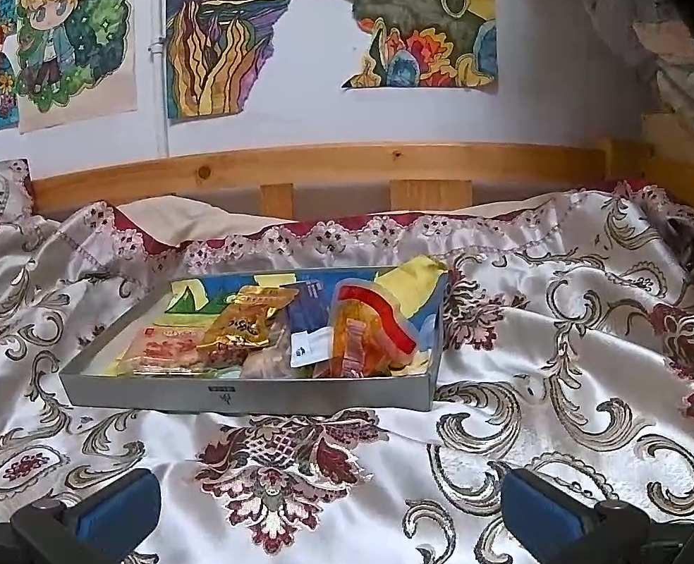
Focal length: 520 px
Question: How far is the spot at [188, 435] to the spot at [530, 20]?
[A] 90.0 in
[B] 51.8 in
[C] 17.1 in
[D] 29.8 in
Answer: [D]

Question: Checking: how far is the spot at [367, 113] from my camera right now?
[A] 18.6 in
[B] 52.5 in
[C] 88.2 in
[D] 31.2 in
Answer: [D]

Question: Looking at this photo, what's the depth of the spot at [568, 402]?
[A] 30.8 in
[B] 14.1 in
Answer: [B]

